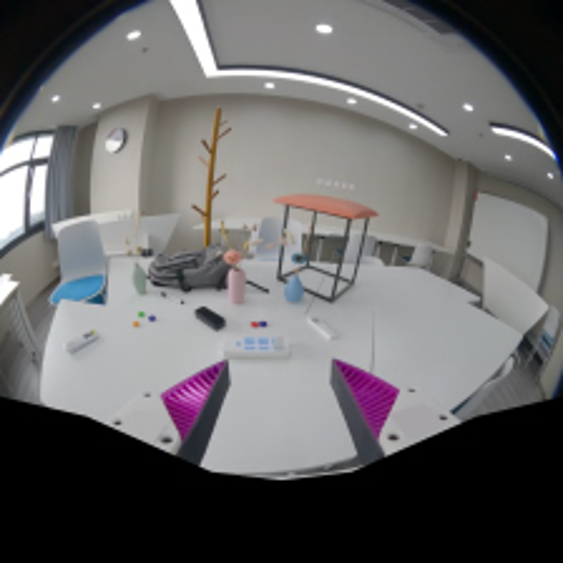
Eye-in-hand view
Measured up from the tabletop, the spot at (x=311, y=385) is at 0 cm.
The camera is 50 cm above the tabletop.
